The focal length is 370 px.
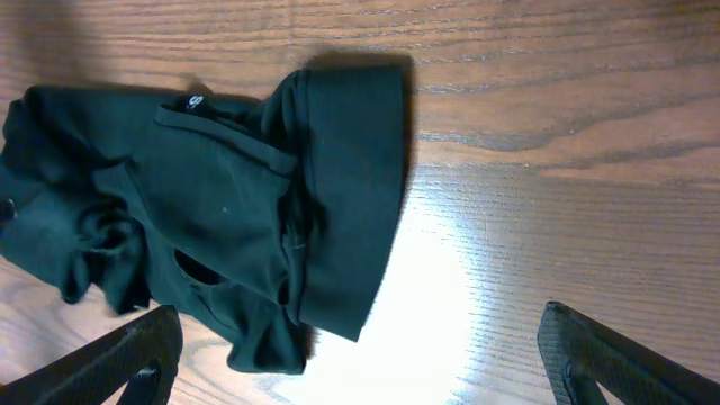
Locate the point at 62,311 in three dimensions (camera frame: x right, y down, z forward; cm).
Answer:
(-36.0, 13.5, 44.2)

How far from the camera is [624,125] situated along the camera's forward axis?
0.200 m

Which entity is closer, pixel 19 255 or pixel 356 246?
pixel 356 246

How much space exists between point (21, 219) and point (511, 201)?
416mm

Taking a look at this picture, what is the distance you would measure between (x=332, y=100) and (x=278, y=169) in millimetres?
59

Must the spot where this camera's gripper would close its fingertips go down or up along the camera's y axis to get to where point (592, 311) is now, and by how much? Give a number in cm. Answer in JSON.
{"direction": "down", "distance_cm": 3.5}

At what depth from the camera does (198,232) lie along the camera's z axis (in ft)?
0.939

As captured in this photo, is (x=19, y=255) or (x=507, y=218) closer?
(x=507, y=218)

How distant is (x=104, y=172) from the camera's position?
328 millimetres

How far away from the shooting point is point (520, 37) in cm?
20.7

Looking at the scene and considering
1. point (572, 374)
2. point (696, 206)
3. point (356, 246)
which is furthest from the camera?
point (356, 246)

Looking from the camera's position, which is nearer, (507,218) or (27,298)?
(507,218)

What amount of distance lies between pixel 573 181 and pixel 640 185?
0.034 meters

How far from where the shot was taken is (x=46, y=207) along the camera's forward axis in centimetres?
32.1

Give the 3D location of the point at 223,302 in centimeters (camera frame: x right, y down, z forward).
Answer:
(-11.0, 8.4, 30.1)

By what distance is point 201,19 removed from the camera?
27.5cm

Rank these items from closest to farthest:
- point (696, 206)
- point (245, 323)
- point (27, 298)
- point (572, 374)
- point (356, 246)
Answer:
point (572, 374) < point (696, 206) < point (356, 246) < point (245, 323) < point (27, 298)

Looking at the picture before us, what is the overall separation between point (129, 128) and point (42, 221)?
0.388ft

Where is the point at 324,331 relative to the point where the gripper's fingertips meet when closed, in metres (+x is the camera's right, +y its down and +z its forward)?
(-0.027, 0.076, 0.214)

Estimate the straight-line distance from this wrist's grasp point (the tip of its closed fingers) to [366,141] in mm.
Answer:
166

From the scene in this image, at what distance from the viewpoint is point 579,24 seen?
0.196 metres

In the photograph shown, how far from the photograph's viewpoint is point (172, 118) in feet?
0.934

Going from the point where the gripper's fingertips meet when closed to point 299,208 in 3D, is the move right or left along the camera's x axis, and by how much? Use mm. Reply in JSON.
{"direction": "left", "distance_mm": 40}

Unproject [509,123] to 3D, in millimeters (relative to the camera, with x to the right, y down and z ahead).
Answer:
(92, -47, 220)

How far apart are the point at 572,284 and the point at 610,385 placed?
18.8 cm

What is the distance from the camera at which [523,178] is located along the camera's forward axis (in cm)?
22.5

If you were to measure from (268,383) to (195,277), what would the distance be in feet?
0.434
